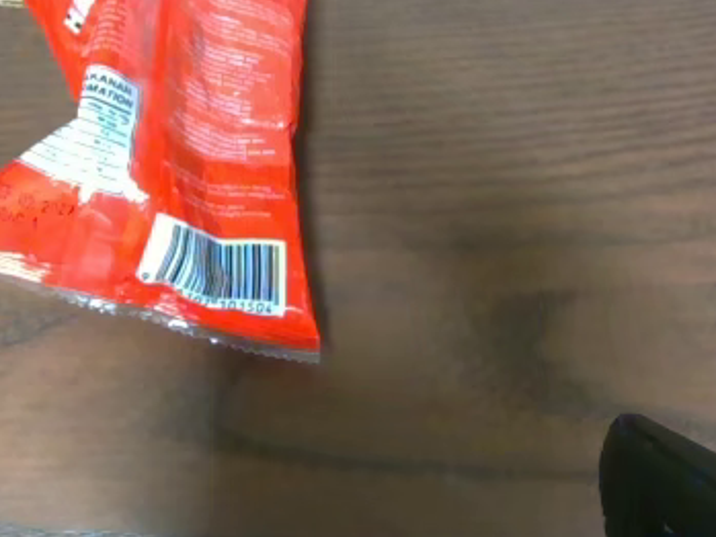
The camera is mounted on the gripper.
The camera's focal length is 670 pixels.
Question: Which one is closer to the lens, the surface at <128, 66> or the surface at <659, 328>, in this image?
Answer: The surface at <128, 66>

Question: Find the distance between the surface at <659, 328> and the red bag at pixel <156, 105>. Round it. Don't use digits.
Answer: Seven inches

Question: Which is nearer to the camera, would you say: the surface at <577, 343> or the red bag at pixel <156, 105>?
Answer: The red bag at pixel <156, 105>

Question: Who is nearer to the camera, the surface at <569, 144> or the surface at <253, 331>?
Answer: The surface at <253, 331>

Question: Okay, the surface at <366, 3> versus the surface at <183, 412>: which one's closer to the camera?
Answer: The surface at <183, 412>

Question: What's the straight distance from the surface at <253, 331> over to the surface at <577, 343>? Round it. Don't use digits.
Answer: Four inches

